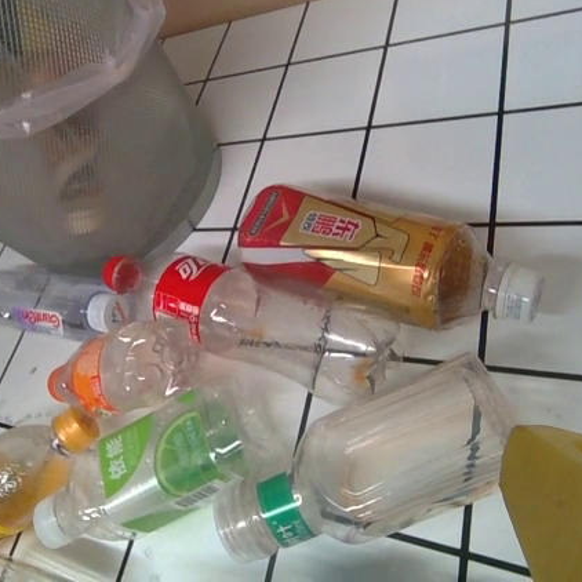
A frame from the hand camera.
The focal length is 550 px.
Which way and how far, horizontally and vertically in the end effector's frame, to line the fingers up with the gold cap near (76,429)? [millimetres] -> Left: 103 millimetres, then down: 202 millimetres
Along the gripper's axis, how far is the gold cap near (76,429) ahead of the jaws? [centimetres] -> 21.5 centimetres
